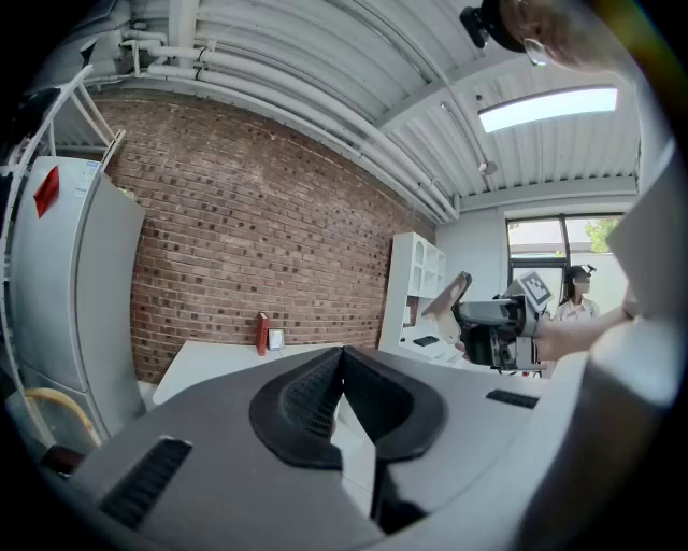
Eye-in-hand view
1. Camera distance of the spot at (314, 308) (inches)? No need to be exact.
About 52 inches
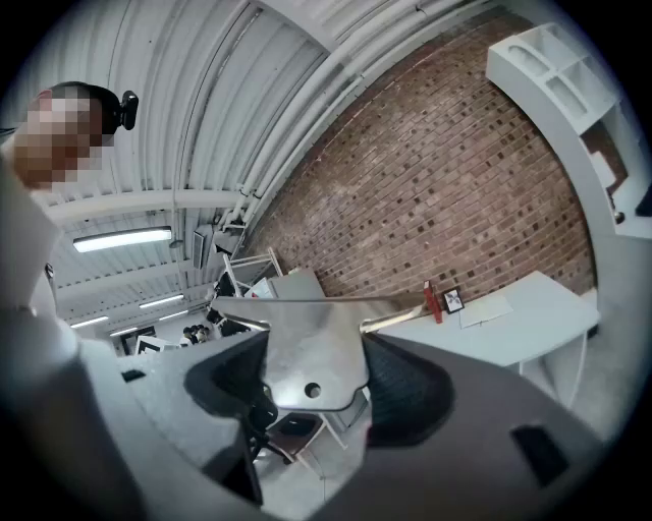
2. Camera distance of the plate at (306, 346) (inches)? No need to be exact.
About 3 inches
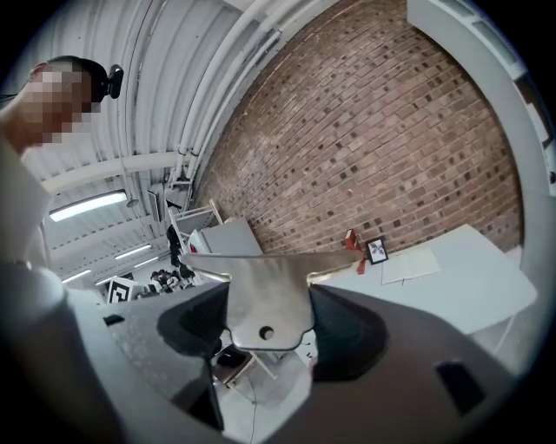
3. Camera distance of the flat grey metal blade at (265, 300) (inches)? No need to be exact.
About 3 inches
